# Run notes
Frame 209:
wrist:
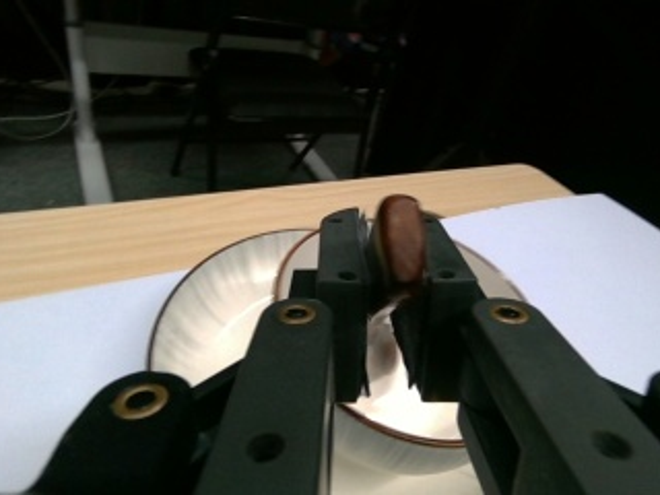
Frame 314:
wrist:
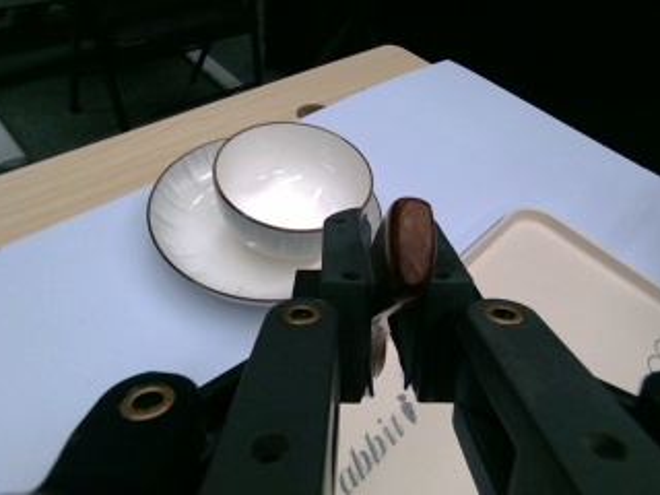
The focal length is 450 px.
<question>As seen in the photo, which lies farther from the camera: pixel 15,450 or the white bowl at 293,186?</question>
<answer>the white bowl at 293,186</answer>
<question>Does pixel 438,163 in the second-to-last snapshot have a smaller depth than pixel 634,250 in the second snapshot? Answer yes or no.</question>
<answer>no</answer>
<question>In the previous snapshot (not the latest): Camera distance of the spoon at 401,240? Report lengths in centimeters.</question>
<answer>8.6cm</answer>
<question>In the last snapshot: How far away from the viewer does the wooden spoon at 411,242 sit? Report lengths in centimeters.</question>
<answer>8.7cm</answer>
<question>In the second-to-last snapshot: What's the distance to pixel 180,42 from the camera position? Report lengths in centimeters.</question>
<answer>142.0cm</answer>
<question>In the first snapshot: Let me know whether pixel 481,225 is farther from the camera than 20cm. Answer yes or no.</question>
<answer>yes</answer>
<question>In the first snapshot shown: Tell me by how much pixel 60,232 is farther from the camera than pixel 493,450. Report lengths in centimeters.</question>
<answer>23.5cm</answer>
